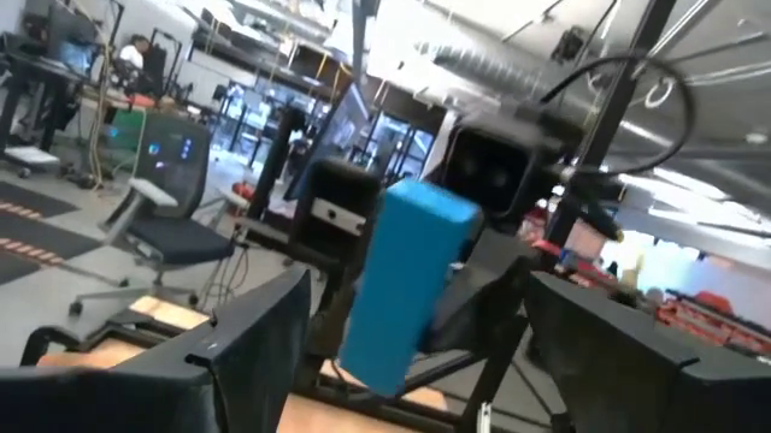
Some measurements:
> What depth does the camera see the blue block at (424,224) at, in centimetres? Reply in plain English.
About 11.8 centimeters.
